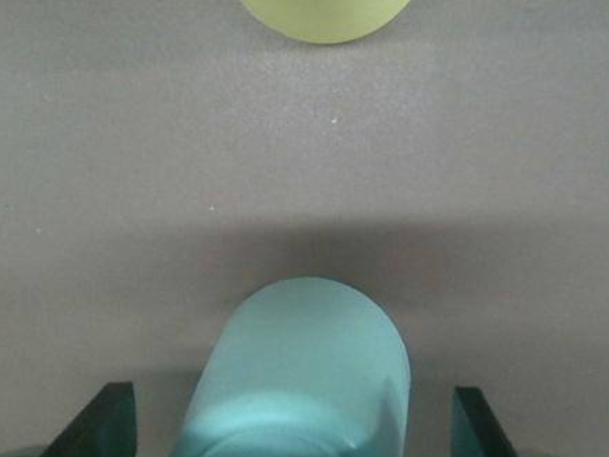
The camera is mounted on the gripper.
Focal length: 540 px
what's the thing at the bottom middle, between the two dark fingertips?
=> a smooth rounded object, looks like a cup
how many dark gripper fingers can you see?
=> two
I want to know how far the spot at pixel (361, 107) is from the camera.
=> 8 inches
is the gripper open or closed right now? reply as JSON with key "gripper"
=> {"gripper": "open"}
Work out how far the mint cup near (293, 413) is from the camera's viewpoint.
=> 5 inches
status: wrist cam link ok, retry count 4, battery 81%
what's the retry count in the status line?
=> The retry count is 4.
